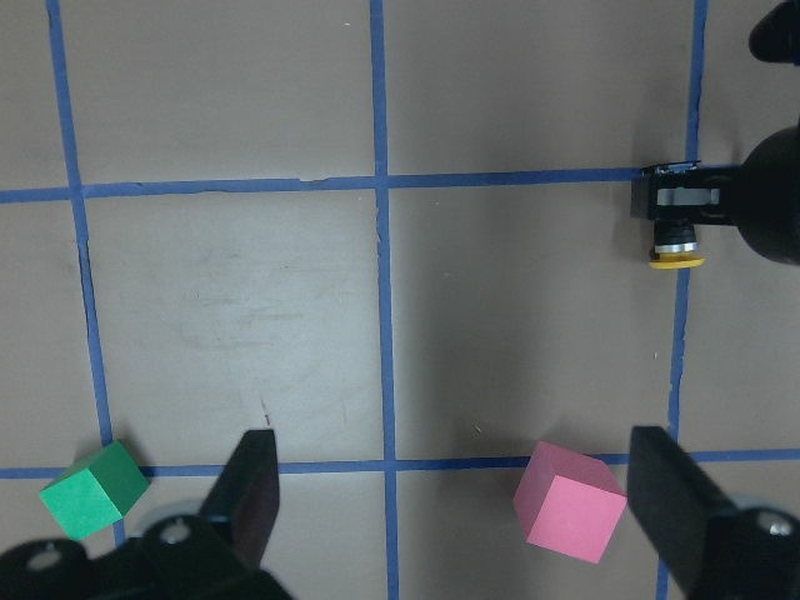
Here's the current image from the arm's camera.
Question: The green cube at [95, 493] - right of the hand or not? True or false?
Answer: False.

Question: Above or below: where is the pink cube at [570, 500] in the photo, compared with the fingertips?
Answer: In the photo, the pink cube at [570, 500] is below the fingertips.

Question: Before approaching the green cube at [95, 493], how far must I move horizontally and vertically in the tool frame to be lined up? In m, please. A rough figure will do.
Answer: Shift 0.26 metres left and 0.16 metres down.

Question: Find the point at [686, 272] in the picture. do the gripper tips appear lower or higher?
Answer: In the picture, the gripper tips appear lower than the point at [686, 272].

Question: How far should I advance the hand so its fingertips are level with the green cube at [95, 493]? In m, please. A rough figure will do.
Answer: About 0.25 metres along the axis.

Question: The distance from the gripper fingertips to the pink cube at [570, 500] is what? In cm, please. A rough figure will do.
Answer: The pink cube at [570, 500] is 31 centimetres away.

